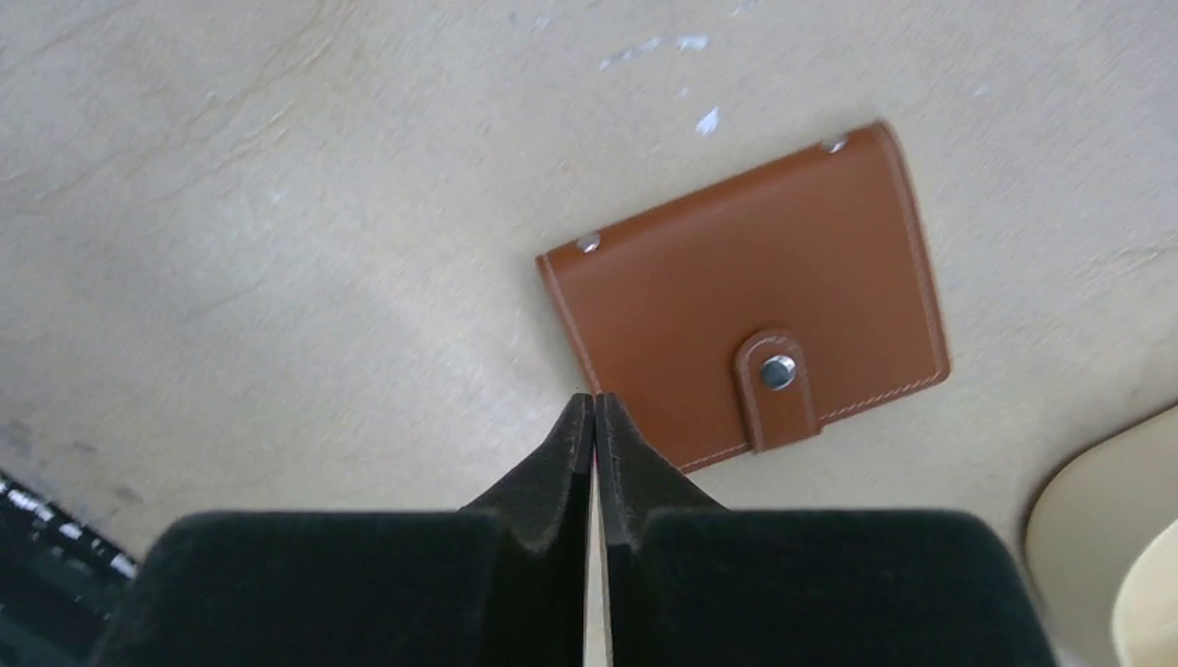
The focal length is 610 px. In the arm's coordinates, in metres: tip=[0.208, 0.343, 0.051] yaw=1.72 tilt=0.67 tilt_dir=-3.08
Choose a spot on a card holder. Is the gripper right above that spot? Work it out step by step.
Card holder: pixel (723, 292)
Spot straight below the gripper: (588, 375)
Offset right in the image: about 0.038 m
Offset up in the image: about 0.025 m
Image right, in the arm's axes = (cos(yaw), sin(yaw)) = (cos(1.72), sin(1.72)) = (-0.149, 0.989)
Image up, in the arm's axes = (-sin(yaw), cos(yaw)) = (-0.989, -0.149)
Move = offset right * image right + offset up * image up = 0.038 * (-0.149, 0.989) + 0.025 * (-0.989, -0.149) = (-0.030, 0.034) m
New position = tip + move = (0.208, 0.343) + (-0.030, 0.034) = (0.178, 0.377) m
Distance to move = sqrt((-0.030)^2 + 0.034^2) = 0.045 m
Lined up (within 0.02 m)? 0.045 >= 0.02, so no
